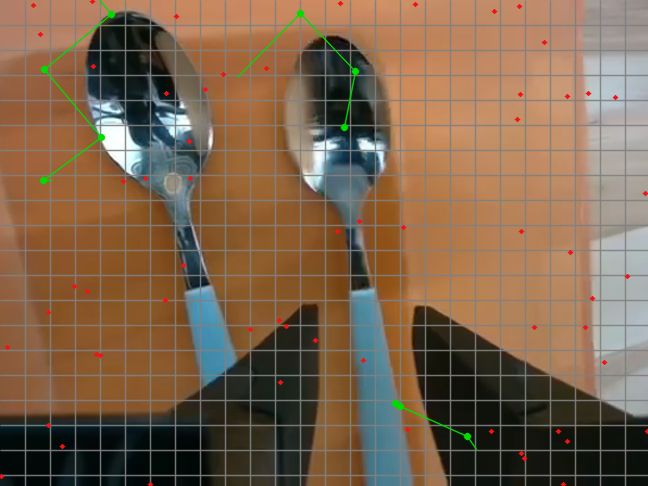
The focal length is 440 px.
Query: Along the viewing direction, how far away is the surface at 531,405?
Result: The surface at 531,405 has a depth from the camera of 60 mm.
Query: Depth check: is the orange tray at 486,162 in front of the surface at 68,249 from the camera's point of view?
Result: no
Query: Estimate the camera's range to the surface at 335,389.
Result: The camera sees the surface at 335,389 at a depth of 140 mm.
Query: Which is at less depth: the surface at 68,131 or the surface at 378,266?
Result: Of the two, the surface at 68,131 and the surface at 378,266, the one nearest the camera is the surface at 68,131.
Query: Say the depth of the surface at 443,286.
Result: In this image, the depth of the surface at 443,286 is roughly 143 mm.
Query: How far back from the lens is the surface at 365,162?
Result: The z-distance from the camera to the surface at 365,162 is 119 mm.
